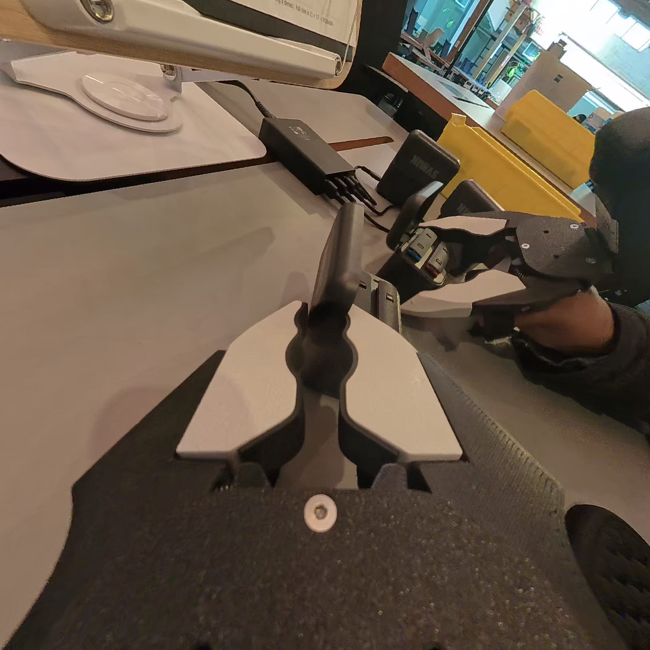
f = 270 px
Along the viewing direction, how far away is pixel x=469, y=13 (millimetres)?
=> 4387 millimetres.
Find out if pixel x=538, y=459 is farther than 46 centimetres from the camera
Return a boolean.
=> False
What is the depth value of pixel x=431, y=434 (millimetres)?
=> 67 millimetres.
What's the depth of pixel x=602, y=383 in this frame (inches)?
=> 10.6 inches.
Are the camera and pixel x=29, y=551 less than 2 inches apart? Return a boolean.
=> False
